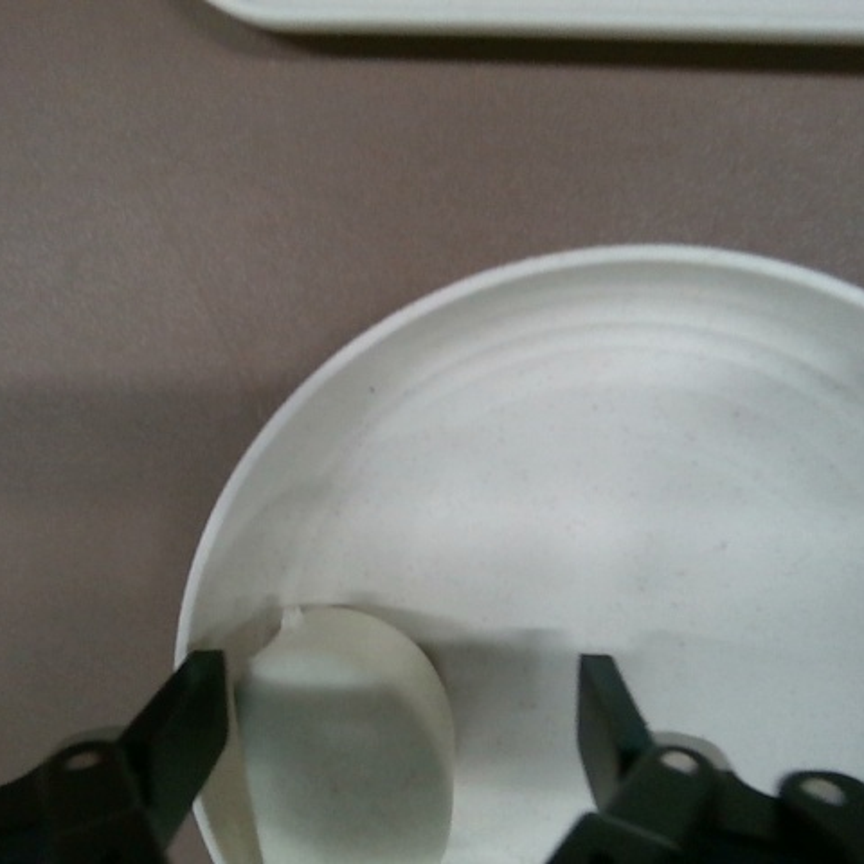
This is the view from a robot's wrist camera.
Which is closer to the gripper's jaws: the plate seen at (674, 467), or the bun? Answer: the bun
